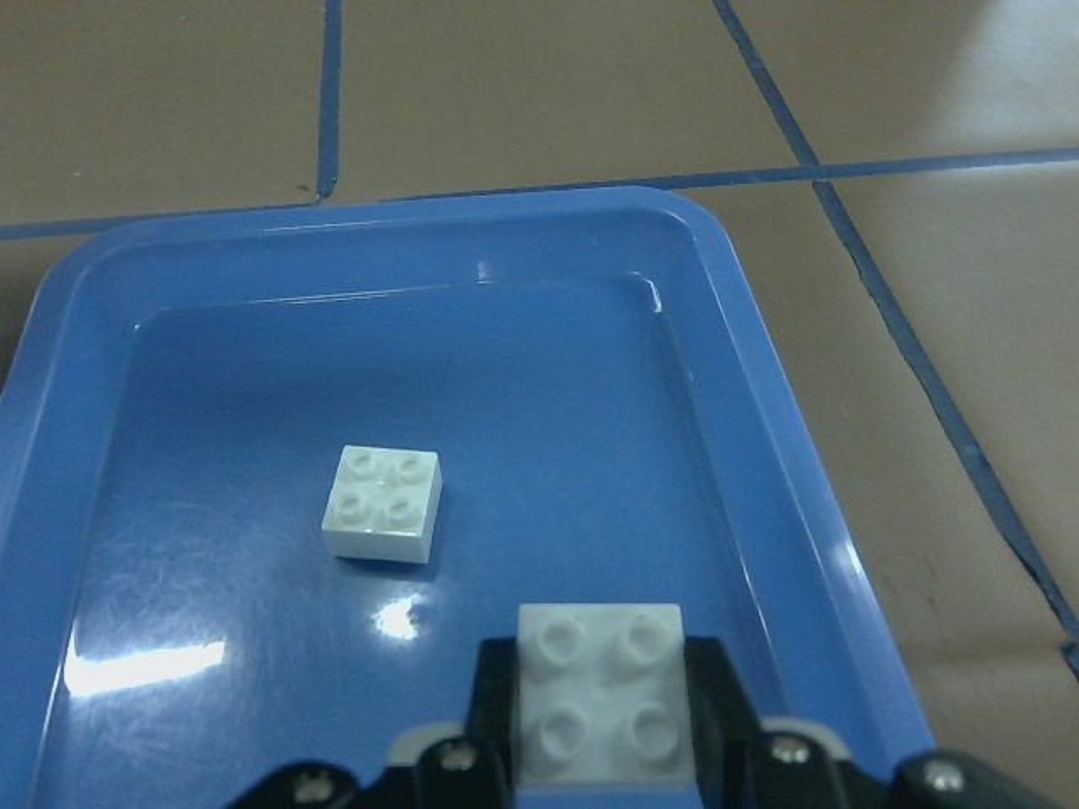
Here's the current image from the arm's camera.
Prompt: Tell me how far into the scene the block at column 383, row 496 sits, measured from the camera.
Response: Maybe 249 millimetres.

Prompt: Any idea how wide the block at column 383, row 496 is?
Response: Roughly 33 millimetres.

